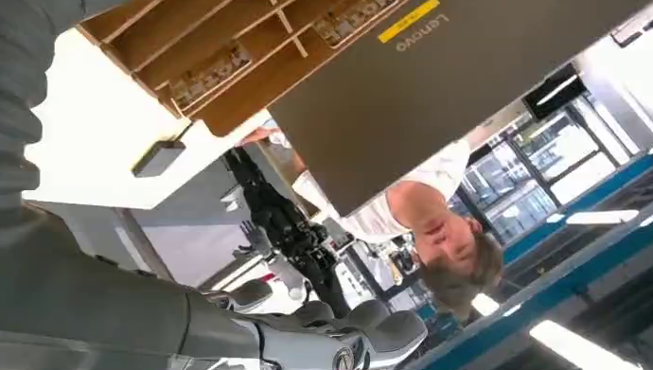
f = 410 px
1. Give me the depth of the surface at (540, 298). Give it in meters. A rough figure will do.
About 3.50 meters from the camera.
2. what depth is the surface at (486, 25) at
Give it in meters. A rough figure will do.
It's 0.42 meters away.
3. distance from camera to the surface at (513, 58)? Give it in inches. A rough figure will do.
That's 16 inches.
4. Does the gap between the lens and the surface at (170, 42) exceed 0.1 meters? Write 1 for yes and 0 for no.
1
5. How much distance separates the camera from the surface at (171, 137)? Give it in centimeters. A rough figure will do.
About 61 centimeters.
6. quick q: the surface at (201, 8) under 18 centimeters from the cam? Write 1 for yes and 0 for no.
0
